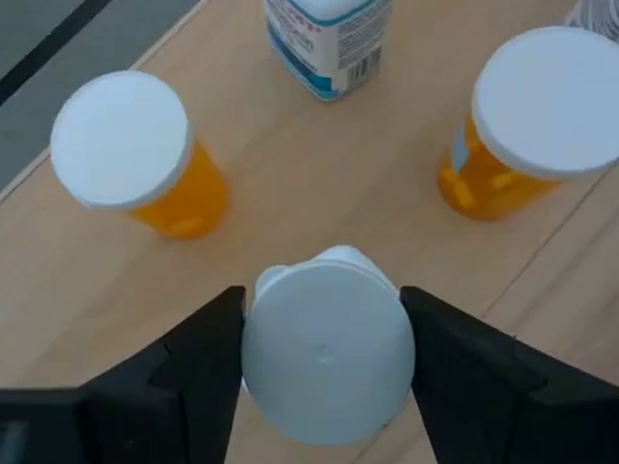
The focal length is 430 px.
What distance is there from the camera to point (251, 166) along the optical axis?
0.191 meters

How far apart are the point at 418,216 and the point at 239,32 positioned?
12.2 cm

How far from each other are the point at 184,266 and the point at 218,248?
16 mm

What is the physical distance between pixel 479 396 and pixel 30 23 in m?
1.608

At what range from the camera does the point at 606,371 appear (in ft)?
0.675

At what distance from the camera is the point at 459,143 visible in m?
0.154

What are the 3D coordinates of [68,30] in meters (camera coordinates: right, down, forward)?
(-0.713, -0.598, 1.239)

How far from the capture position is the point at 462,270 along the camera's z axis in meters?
0.176

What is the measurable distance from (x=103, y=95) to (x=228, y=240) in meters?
0.077

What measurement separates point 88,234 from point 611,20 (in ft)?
0.721

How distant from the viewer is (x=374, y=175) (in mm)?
187

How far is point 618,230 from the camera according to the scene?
0.722 ft

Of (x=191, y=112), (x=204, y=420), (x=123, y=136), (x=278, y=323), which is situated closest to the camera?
(x=204, y=420)

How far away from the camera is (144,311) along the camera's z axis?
180 mm

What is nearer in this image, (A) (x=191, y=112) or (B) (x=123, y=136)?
(B) (x=123, y=136)

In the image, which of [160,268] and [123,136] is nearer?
[123,136]

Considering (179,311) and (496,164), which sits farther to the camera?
(179,311)

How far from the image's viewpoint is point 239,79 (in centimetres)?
20.1

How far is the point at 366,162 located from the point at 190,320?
4.94 inches

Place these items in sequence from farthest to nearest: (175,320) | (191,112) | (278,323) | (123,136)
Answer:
(191,112) → (175,320) → (123,136) → (278,323)

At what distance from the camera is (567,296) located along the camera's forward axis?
0.214 metres

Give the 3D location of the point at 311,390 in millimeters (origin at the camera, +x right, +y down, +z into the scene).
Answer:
(0, 34, 93)

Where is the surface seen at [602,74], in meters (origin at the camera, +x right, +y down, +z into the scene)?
(0.079, -0.043, 0.120)
